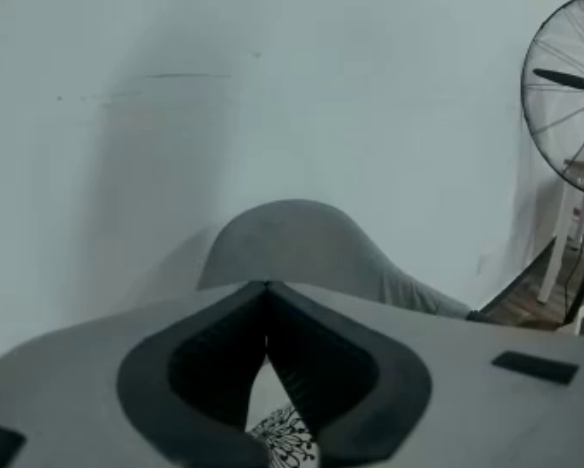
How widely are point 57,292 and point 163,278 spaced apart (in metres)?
0.196

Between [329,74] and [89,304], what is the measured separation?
620 mm

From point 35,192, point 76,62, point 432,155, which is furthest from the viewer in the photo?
point 432,155

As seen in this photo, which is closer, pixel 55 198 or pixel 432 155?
pixel 55 198

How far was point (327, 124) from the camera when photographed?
0.469 m

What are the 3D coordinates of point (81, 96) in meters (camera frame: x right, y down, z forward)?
(-0.322, -0.189, 0.278)

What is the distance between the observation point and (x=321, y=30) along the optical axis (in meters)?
0.391

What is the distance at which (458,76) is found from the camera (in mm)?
593

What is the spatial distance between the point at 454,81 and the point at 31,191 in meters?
1.004

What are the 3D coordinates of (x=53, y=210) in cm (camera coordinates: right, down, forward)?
(-37.8, -1.3, 32.2)

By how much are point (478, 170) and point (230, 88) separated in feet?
2.741

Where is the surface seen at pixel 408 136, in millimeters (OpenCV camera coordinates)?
(287, -220, 572)

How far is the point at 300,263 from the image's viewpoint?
1.467 feet

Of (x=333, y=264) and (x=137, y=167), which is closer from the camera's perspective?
(x=137, y=167)

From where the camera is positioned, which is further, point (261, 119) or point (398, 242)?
point (398, 242)

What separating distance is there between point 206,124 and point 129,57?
16.7 centimetres

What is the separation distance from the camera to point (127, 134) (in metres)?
0.331

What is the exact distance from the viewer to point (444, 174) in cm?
68.0

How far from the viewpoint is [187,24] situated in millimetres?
299

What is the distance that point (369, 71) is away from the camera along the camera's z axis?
466mm

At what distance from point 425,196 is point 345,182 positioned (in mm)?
284

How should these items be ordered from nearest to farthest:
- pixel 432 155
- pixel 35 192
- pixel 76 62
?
pixel 76 62
pixel 35 192
pixel 432 155

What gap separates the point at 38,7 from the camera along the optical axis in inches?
7.22
